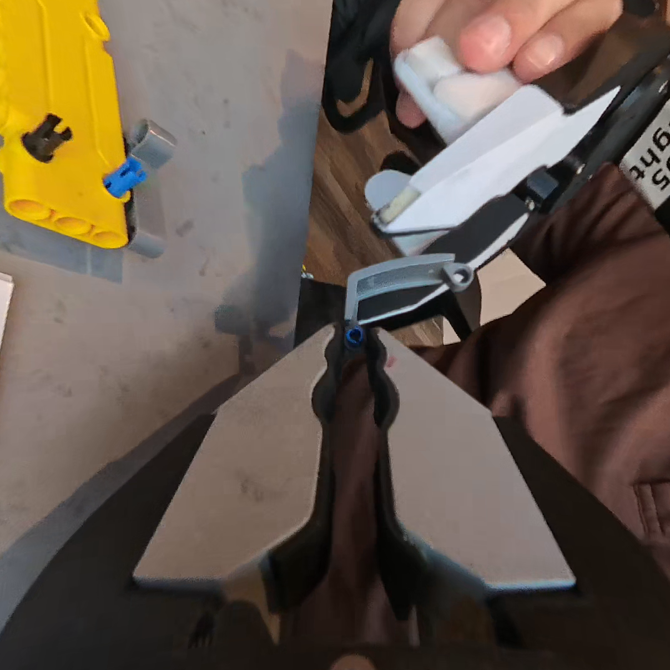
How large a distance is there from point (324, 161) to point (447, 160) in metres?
1.815

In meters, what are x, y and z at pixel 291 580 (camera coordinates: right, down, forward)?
(-0.007, 0.039, 0.068)

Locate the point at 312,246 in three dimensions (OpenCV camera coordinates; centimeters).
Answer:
(-7.2, -30.0, 160.3)

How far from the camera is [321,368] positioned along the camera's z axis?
0.110 m

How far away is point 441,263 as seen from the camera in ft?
0.508

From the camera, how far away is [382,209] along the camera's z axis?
12.6 centimetres

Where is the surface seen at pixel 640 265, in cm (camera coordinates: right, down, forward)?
(20.1, -4.4, 28.7)

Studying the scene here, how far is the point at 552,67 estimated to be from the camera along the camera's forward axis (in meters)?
0.153

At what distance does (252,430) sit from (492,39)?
0.144 metres

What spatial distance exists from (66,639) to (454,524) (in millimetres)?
56

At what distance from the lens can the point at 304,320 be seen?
0.340 meters

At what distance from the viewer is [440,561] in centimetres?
6.3

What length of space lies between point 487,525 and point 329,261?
1649 millimetres

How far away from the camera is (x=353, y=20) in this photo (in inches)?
36.14

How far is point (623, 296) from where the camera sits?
0.281 m

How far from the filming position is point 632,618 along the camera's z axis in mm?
54
